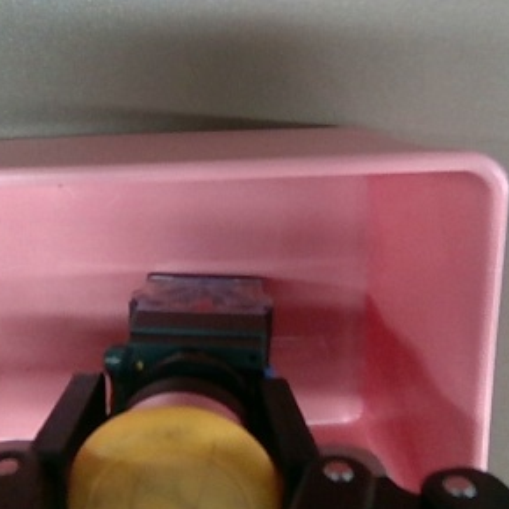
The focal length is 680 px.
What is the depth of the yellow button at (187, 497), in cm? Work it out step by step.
Real span ≈ 3.8 cm
Edge pixels: (69, 497), (279, 497)
Apparent span = 279 - 69 = 210 px
Distance from the camera = focal length × real span / apparent span = 680 × 3.8 / 210 = 12.3 cm
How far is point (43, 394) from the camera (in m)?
0.202
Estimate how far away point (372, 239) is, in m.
0.193
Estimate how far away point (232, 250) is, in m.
0.195
